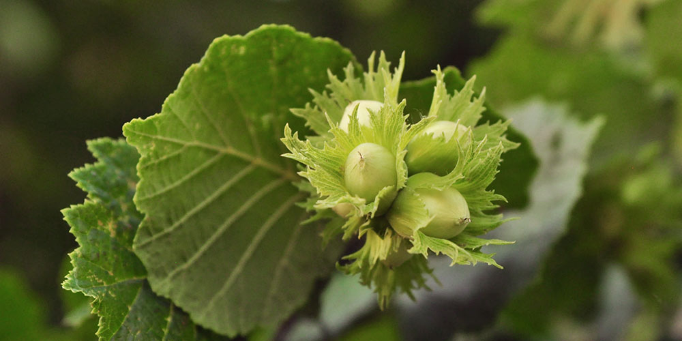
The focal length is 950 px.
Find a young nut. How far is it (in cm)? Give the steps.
Pixel: (435, 206)
Endpoints: (392, 205), (470, 215)
Span in pixels = sqrt((470 - 392)^2 + (215 - 205)^2) = 79 px
True span ≈ 1.6 cm
Depth = focal length * true span / span in pixels = 950 * 1.6 / 79 = 19.2 cm
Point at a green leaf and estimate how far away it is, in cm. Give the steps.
Pixel: (232, 181)
Endpoints: (211, 328), (254, 31)
Span in pixels = sqrt((254 - 211)^2 + (328 - 31)^2) = 300 px
True span ≈ 7.4 cm
Depth = focal length * true span / span in pixels = 950 * 7.4 / 300 = 23.4 cm
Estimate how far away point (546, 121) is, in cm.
30.9
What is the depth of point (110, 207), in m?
0.227
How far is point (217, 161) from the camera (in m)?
0.237
